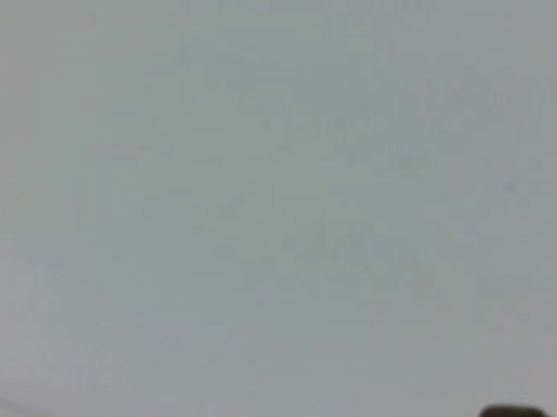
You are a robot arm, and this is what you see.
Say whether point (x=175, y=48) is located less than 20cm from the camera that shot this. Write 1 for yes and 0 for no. 0
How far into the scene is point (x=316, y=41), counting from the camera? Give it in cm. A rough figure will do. 34cm from the camera.
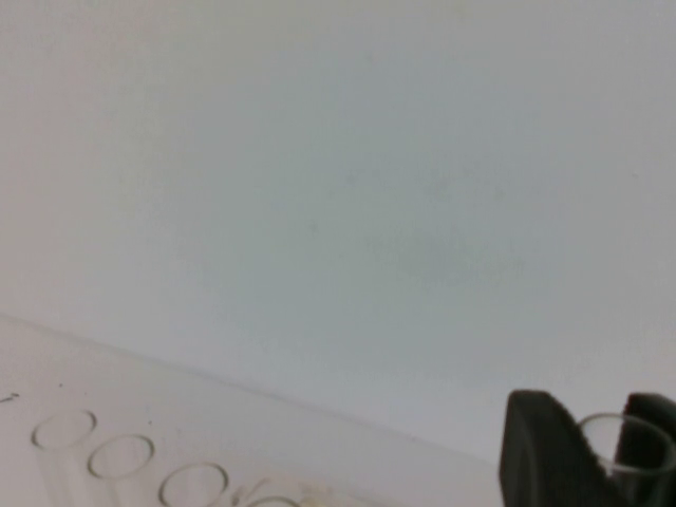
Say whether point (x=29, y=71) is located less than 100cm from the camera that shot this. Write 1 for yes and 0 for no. 1
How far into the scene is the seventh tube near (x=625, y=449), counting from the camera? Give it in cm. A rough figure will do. 11cm from the camera.
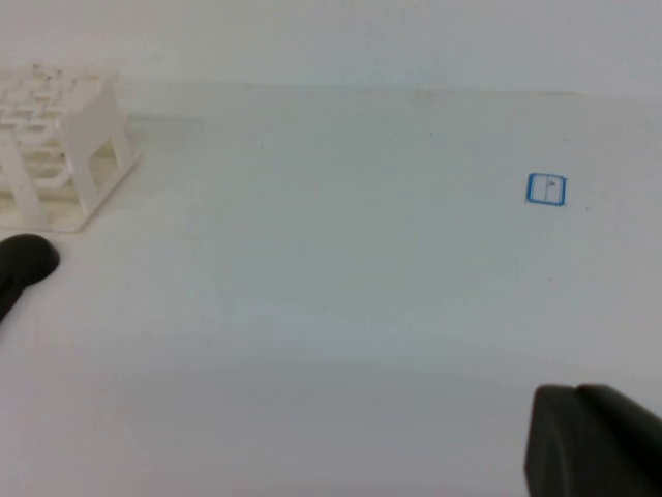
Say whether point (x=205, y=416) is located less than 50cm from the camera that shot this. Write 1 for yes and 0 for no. 1
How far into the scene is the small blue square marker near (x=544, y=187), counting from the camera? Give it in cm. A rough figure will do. 46cm from the camera.
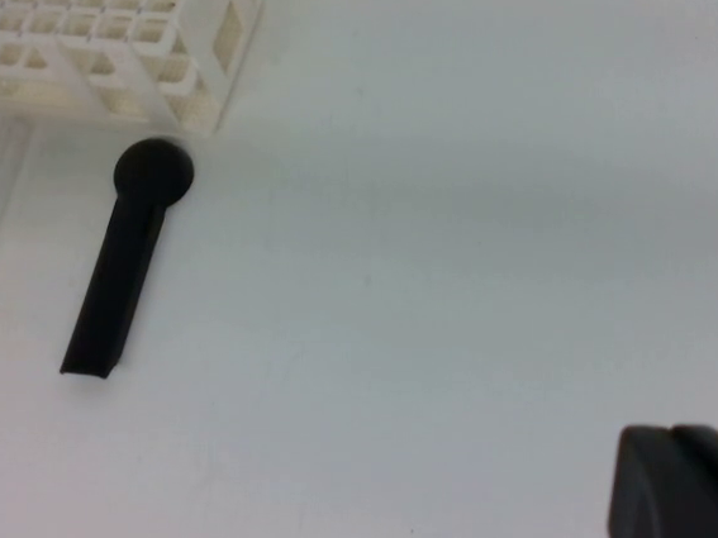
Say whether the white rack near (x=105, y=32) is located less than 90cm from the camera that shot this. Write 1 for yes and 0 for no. 1
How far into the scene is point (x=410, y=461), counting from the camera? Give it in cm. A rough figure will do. 36cm from the camera.
